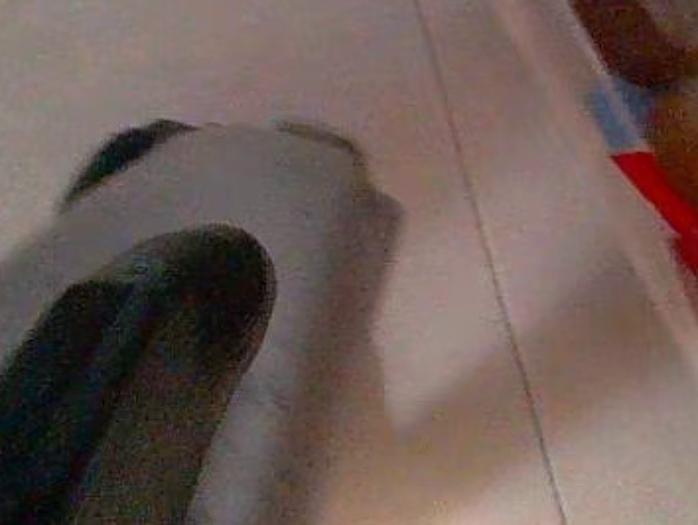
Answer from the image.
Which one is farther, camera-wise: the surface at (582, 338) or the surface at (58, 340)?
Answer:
the surface at (582, 338)
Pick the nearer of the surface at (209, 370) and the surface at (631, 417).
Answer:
the surface at (209, 370)
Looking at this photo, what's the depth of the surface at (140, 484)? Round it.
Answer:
around 8 centimetres
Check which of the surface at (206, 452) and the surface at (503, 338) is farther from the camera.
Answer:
the surface at (503, 338)
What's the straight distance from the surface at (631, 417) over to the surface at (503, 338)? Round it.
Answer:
around 9 centimetres
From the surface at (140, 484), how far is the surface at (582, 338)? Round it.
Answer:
around 45 centimetres
